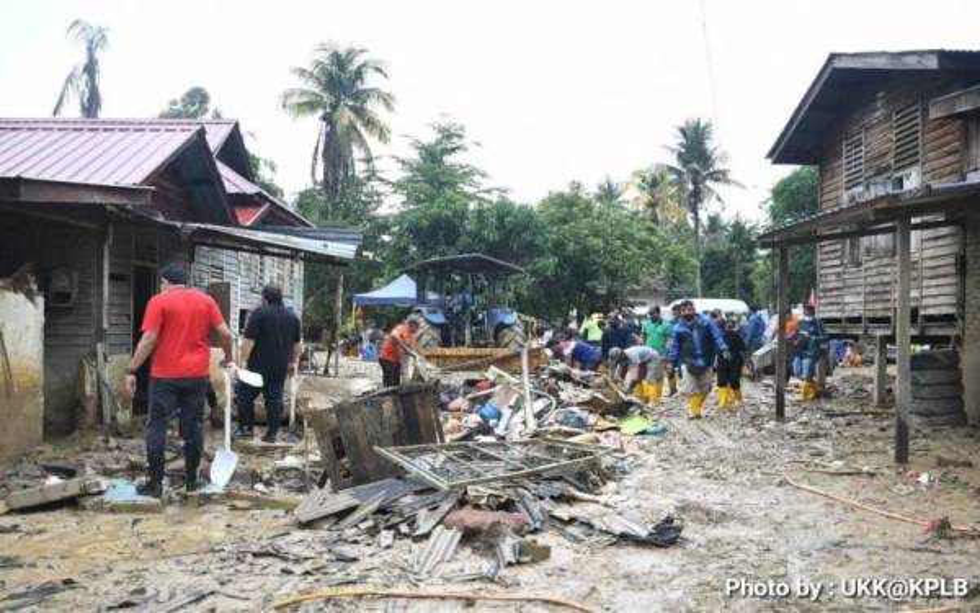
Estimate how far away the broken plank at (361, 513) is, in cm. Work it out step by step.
Edges: (336, 528), (385, 496)
Real size ≈ 39.6 cm
Size in the image = √((385 − 336)² + (528 − 496)²) = 59 px
Focal length ≈ 780 px
Distance from the camera = focal length × real size / size in the image = 780 × 39.6 / 59 = 523.5 cm
